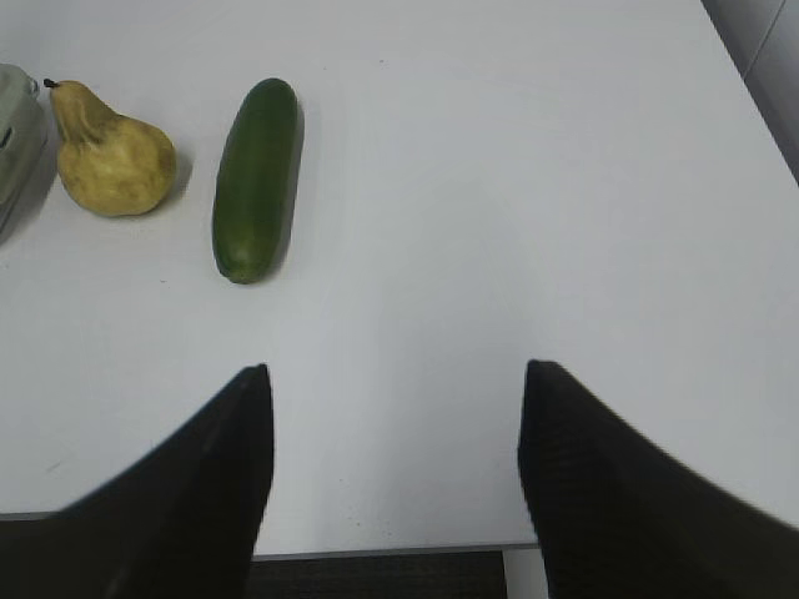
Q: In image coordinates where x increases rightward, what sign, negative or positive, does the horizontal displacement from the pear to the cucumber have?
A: Positive.
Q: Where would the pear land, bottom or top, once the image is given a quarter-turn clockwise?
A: Top.
